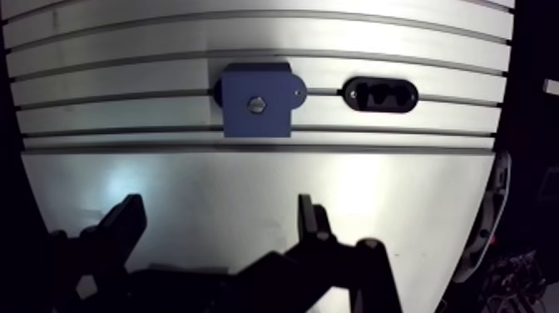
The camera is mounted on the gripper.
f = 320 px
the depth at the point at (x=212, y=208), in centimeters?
It's roughly 46.5 cm from the lens.
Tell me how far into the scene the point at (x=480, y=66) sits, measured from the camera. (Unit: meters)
Its depth is about 0.374 m.
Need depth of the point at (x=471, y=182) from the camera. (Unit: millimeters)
443 mm or so.
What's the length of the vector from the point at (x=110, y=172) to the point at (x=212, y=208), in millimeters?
They're about 169 mm apart.
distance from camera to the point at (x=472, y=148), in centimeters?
Roughly 43.2 cm.
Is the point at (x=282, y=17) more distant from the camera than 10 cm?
Yes.
